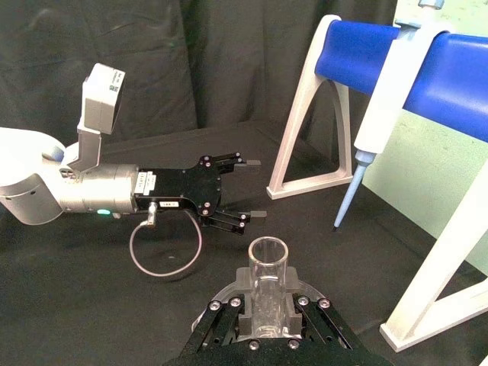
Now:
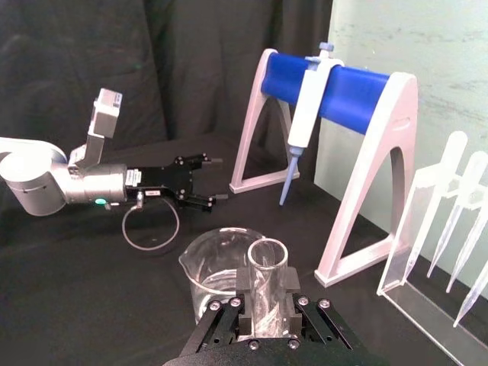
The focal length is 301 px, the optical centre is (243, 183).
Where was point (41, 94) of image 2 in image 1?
[58, 74]
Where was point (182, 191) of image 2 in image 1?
[207, 204]
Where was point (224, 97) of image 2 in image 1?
[264, 79]
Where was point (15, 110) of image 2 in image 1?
[31, 91]
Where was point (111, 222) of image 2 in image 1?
[125, 228]
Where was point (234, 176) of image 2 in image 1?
[273, 178]
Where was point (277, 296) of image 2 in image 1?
moved
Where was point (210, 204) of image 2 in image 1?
[242, 224]
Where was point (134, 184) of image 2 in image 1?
[146, 193]
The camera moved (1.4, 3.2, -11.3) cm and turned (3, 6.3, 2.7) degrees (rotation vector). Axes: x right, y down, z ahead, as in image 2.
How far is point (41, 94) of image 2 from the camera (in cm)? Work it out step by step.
Same point in image 1: (58, 74)
Lens distortion: small
With the camera's turn undone = (58, 74) rotated by (-3, -6.3, -2.7) degrees = (8, 94)
Parallax in x = 8 - 41 = -33 px
Pixels from centre = 8 - 243 = -235 px
Depth = (focal length × move right - pixels from centre × move ahead) / parallax = (301 × 1.4 - (-235) × (-11.3)) / (-33) = (421.4 - 2655.5) / (-33) = -2234.1 / (-33) = 67.7 cm
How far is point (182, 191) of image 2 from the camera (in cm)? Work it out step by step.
Same point in image 1: (207, 204)
Lens distortion: small
With the camera's turn undone = (207, 204) rotated by (-3, -6.3, -2.7) degrees = (174, 223)
Parallax in y = 223 - 191 = 32 px
Pixels from centre = 223 - 183 = 40 px
Depth = (focal length × move down - pixels from centre × move ahead) / parallax = (301 × 3.2 - 40 × (-11.3)) / 32 = (963.2 - (-452)) / 32 = 1415.2 / 32 = 44.2 cm
